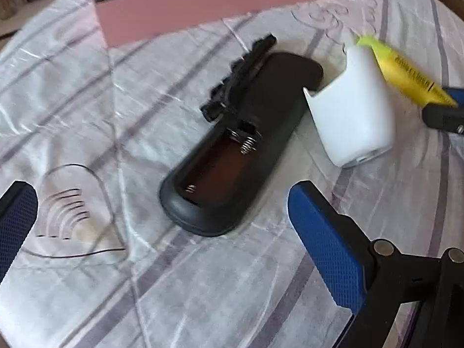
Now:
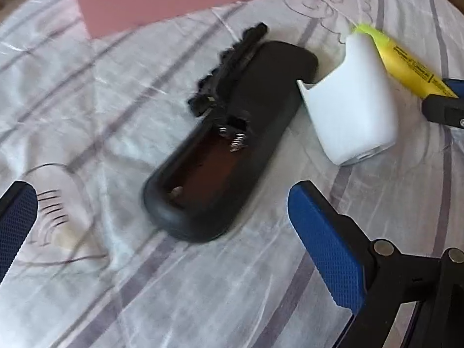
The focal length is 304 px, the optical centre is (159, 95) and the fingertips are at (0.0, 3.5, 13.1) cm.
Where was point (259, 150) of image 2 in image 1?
[266, 153]
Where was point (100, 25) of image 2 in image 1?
[117, 34]
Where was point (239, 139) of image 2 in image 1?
[248, 142]
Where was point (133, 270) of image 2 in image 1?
[149, 262]
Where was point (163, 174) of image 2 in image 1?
[178, 174]
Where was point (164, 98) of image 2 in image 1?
[178, 105]
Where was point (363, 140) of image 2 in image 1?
[363, 144]
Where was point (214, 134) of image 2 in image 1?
[225, 138]
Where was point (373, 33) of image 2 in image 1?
[375, 45]
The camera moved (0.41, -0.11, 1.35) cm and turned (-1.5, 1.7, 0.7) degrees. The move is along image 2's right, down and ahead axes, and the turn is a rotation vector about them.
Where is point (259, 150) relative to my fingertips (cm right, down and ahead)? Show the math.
Same point in image 1: (266, 153)
Lens distortion: small
Without the rotation = (266, 153) rotated by (1.5, -1.7, -0.7) degrees = (256, 143)
Parallax in y = 143 - 150 = -7 px, too small to triangulate
Depth ~ 14.0 cm
Right of the camera ~ 4.8 cm
Down from the camera ~ 2.6 cm
From the fingertips = (right, down, depth) - fingertips = (4.8, 2.6, 14.0) - (0.0, 3.5, 13.1) = (4.8, -0.9, 0.9) cm
Is that point where the fingertips would close? maybe
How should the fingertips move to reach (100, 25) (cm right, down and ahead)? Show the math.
Same point in image 1: (117, 34)
Lens distortion: small
Without the rotation = (117, 34) rotated by (1.5, -1.7, -0.7) degrees = (107, 26)
Parallax in x = 107 - 100 = 7 px, too small to triangulate
Depth ~ 24.8 cm
Right of the camera ~ -5.0 cm
Down from the camera ~ -5.9 cm
From the fingertips = (right, down, depth) - fingertips = (-5.0, -5.9, 24.8) - (0.0, 3.5, 13.1) = (-5.0, -9.4, 11.7) cm
Is that point where the fingertips would close? no
